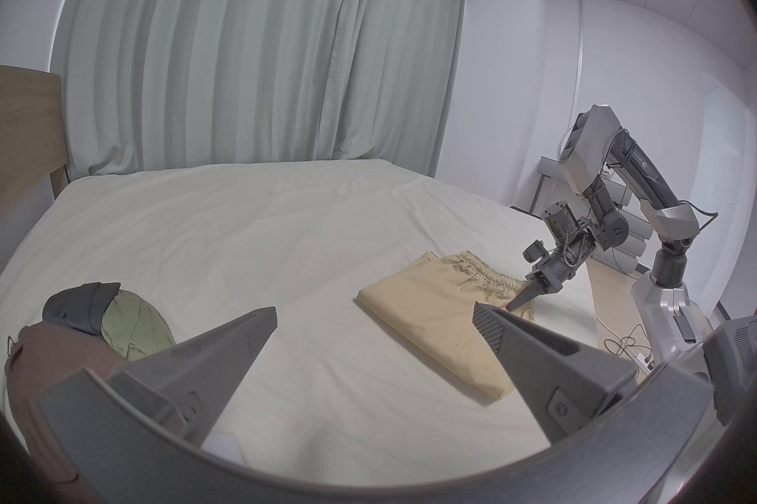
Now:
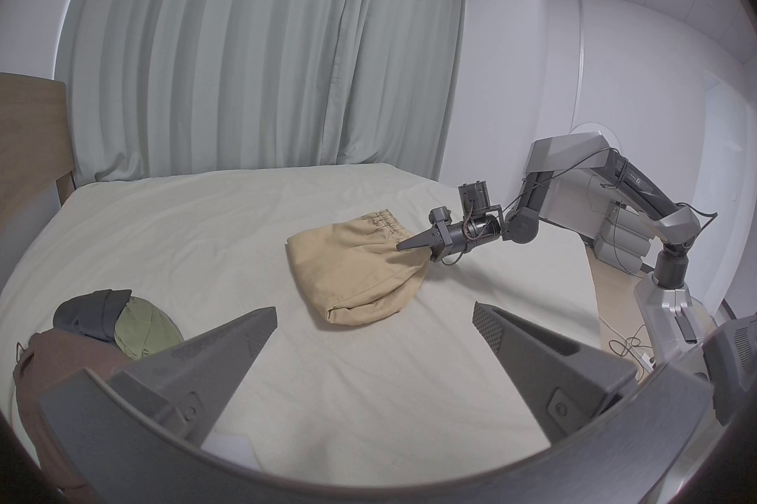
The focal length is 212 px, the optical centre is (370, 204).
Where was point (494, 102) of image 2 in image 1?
[492, 100]
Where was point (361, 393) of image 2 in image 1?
[353, 392]
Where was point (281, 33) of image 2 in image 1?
[278, 26]
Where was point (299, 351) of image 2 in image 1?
[289, 347]
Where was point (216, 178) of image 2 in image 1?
[210, 172]
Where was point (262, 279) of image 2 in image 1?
[253, 273]
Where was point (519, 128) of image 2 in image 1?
[516, 126]
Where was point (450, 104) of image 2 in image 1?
[448, 101]
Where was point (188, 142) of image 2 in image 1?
[183, 135]
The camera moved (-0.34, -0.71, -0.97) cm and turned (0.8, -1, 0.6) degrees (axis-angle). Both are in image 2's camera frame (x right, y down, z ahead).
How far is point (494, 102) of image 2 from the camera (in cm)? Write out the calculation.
Match in image 1: (492, 100)
Lens distortion: too large to triangulate
Estimated depth ≈ 176.6 cm
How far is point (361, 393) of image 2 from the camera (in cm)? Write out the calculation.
Match in image 1: (353, 392)
Lens distortion: too large to triangulate
Estimated depth ≈ 19.9 cm
